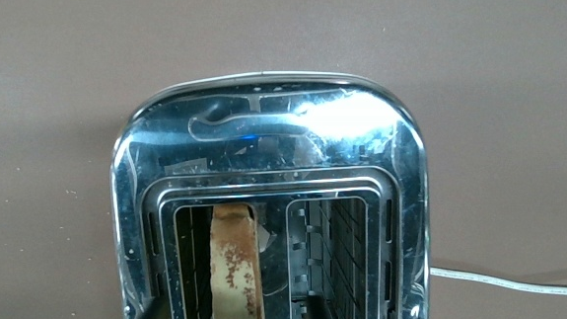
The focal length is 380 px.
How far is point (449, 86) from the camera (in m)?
0.337
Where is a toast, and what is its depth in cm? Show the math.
Location: (236, 300)
Opposite edges: (212, 309), (262, 305)
Size in pixels = √((262 - 212)² + (309 - 305)²) = 50 px
Actual size ≈ 2.0 cm
Depth = focal length · actual size / size in pixels = 380 · 2.0 / 50 = 15.2 cm
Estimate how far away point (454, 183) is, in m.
0.355
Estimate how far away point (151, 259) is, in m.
0.181
